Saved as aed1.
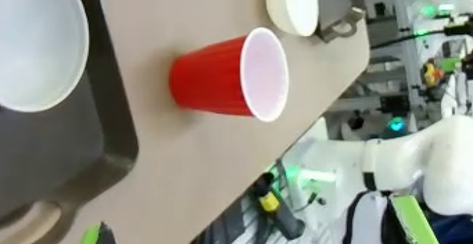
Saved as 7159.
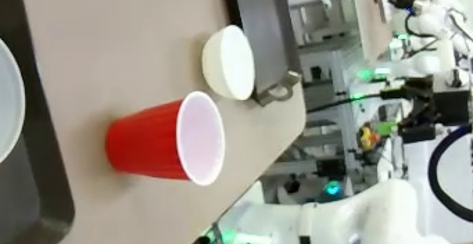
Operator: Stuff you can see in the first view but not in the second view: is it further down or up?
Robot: Down
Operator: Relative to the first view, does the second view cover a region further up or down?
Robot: Up
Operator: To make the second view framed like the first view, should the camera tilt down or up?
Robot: Down
